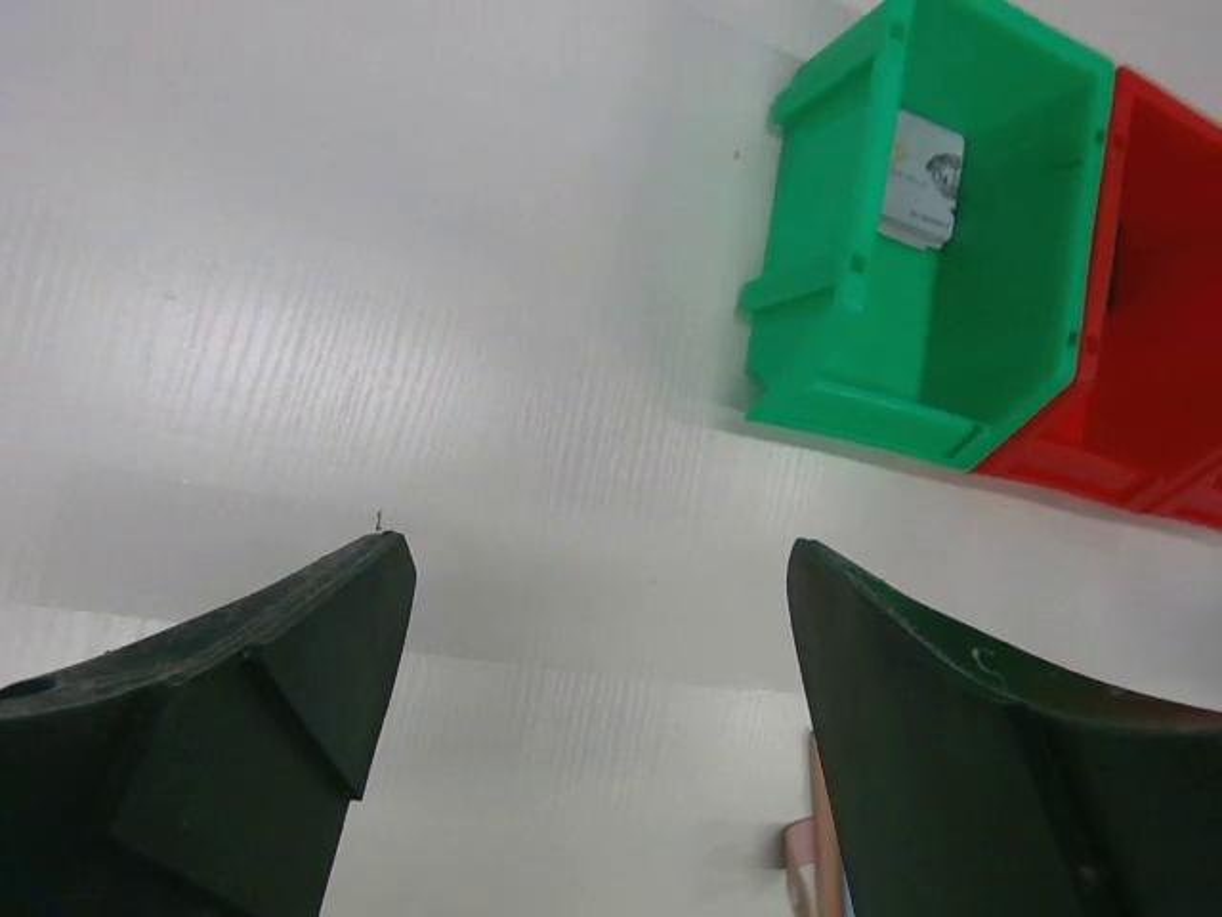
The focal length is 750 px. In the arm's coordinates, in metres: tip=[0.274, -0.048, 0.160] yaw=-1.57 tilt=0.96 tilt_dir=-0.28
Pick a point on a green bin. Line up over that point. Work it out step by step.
Green bin: at (841, 402)
Spot straight below the gripper: (468, 512)
Offset right in the image ~ 0.143 m
Offset up in the image ~ 0.045 m
Image right, in the arm's axes = (cos(yaw), sin(yaw)) = (cos(-1.57), sin(-1.57)) = (0.001, -1.000)
Image up, in the arm's axes = (-sin(yaw), cos(yaw)) = (1.000, 0.001)
Move = offset right * image right + offset up * image up = 0.143 * (0.001, -1.000) + 0.045 * (1.000, 0.001) = (0.045, -0.143) m
Goal = tip + move = (0.274, -0.048) + (0.045, -0.143) = (0.319, -0.191) m
Distance to move = sqrt(0.045**2 + (-0.143)**2) = 0.150 m
Lined up before moving (within 0.02 m)? 0.150 >= 0.02, so no
